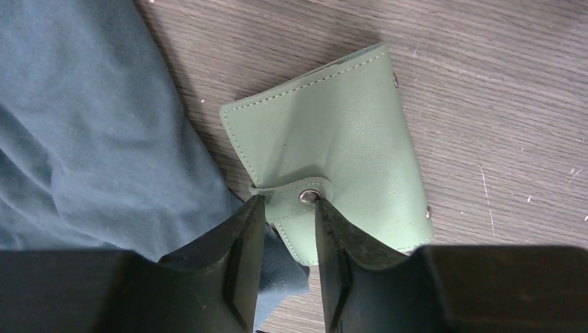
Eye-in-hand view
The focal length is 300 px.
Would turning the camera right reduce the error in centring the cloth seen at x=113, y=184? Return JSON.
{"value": "no"}

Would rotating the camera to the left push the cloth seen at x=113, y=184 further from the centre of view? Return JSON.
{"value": "no"}

